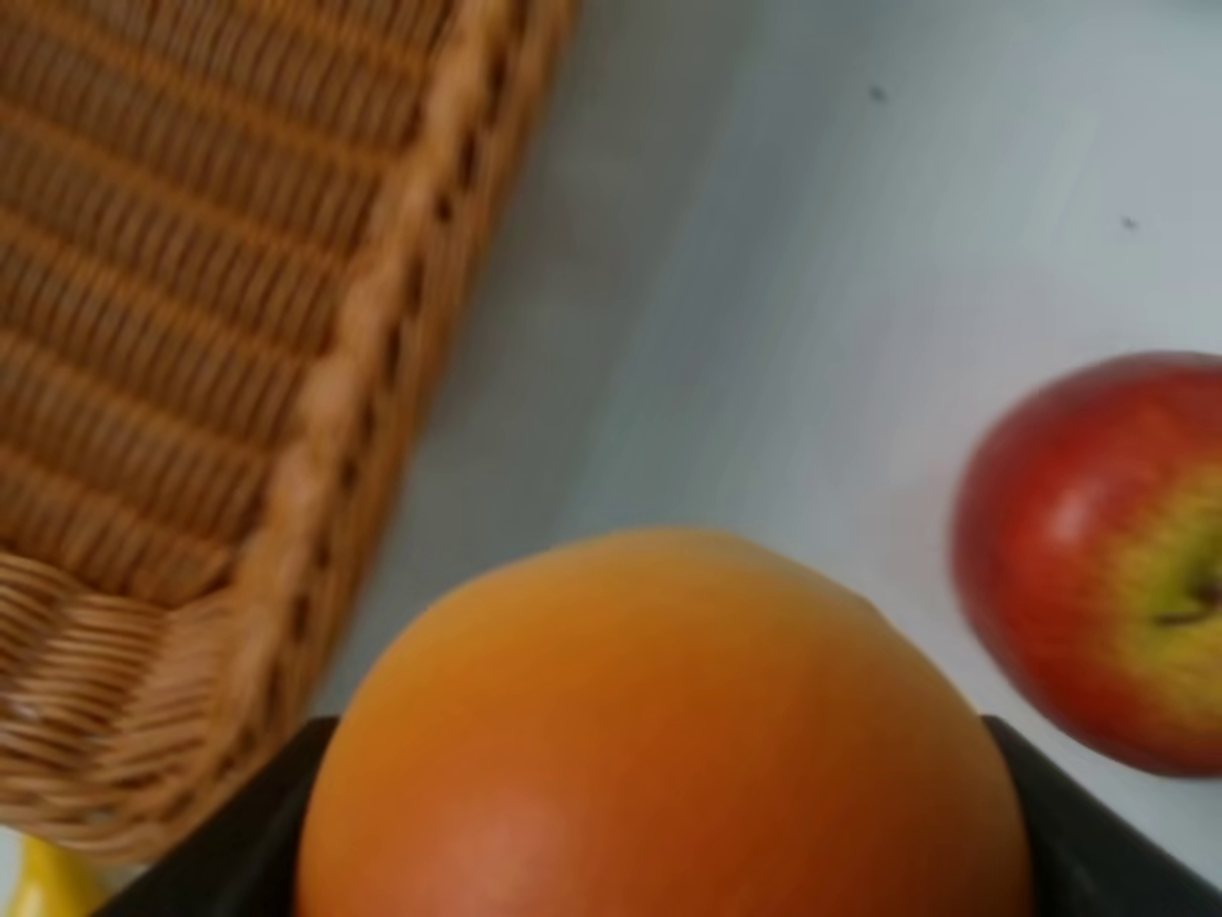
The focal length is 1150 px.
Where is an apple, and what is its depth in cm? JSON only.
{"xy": [1098, 564], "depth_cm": 20.0}
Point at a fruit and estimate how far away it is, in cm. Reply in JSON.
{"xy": [657, 738], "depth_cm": 7.7}
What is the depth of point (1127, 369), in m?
0.207
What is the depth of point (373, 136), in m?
0.257
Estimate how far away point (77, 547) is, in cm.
26.7
